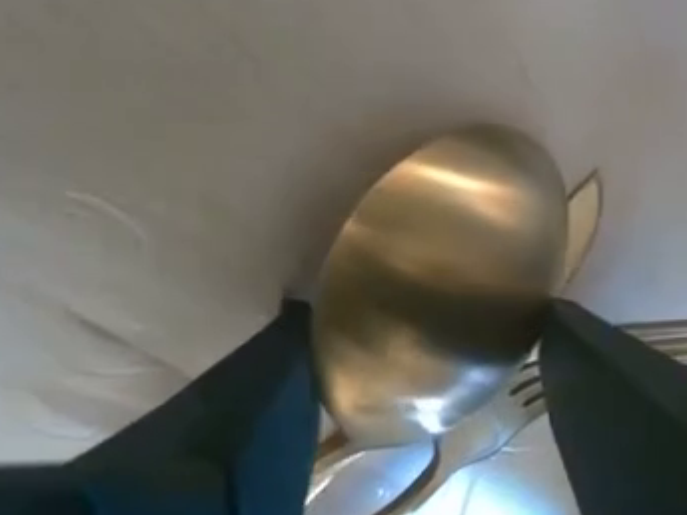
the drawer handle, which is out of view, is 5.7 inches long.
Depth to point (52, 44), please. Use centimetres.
7.5 cm.
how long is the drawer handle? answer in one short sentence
the drawer handle is 5.7 inches long.
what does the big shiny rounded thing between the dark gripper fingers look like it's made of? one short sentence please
it looks like it's made of metal.
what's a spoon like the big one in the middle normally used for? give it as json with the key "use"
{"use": "scooping, eating or serving food"}
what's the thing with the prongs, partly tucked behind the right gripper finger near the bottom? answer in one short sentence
it's a fork.
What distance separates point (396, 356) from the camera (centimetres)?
9.8 cm.
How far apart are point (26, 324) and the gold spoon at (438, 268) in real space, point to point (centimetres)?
6.1 cm.
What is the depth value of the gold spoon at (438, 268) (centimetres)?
9.4 cm.
